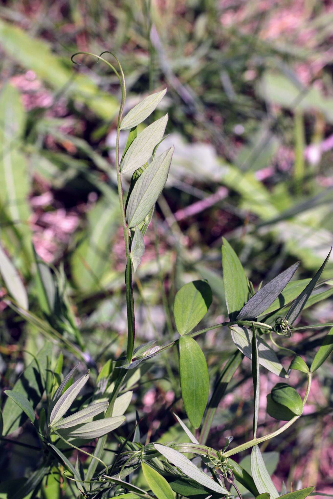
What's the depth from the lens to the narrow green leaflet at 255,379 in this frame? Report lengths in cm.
23.3 centimeters
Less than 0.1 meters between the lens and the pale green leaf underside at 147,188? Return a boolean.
False
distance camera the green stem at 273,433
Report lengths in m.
0.234 meters
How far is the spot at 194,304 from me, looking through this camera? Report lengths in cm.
25.9 centimeters
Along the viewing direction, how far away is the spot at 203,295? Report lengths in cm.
26.1 centimeters
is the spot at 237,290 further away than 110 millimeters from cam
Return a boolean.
True
